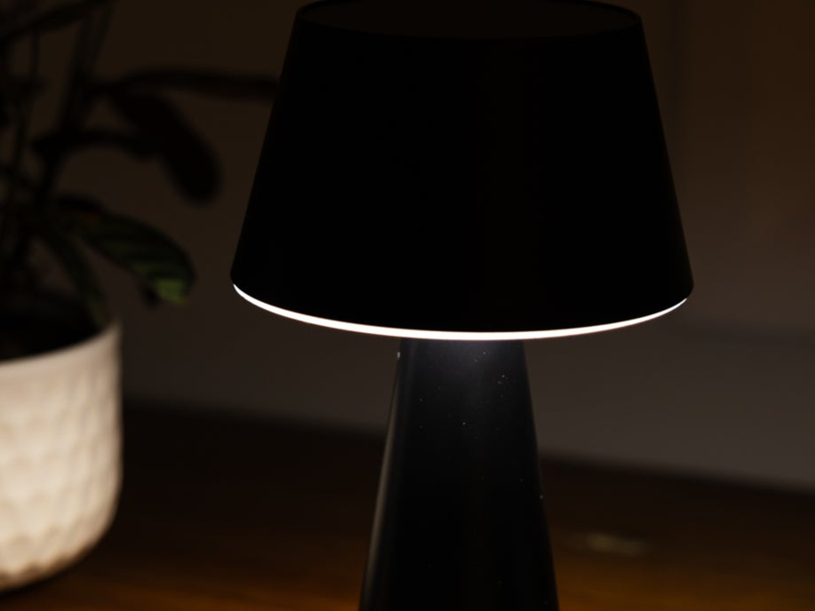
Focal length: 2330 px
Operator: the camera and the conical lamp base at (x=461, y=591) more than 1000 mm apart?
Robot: No.
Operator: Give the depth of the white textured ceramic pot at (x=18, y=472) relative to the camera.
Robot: Around 977 mm.
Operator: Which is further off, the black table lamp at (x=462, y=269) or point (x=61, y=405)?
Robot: Point (x=61, y=405).
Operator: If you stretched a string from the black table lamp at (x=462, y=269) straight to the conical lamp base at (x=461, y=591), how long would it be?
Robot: Around 133 mm.
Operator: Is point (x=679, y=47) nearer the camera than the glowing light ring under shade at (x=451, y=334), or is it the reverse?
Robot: The glowing light ring under shade at (x=451, y=334).
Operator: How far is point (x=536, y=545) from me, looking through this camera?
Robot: Around 839 mm.
